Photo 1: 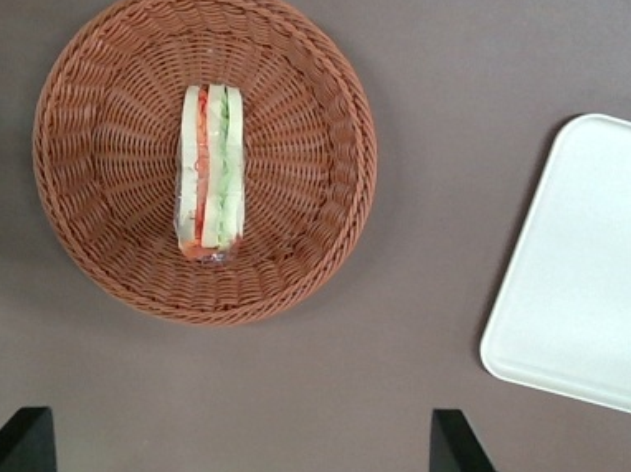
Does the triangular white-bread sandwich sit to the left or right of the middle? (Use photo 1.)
left
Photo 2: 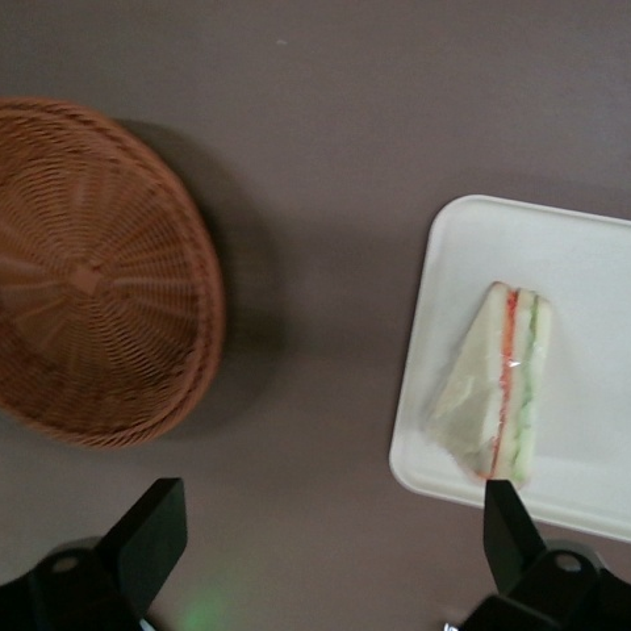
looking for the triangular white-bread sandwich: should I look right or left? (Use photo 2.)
right
